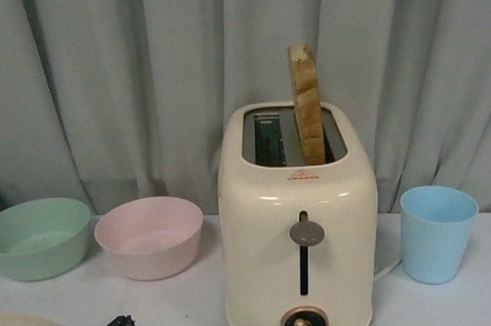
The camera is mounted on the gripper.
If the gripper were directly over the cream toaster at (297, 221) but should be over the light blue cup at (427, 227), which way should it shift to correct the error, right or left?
right
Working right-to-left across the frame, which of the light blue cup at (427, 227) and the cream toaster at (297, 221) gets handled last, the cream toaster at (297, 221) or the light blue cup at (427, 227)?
the cream toaster
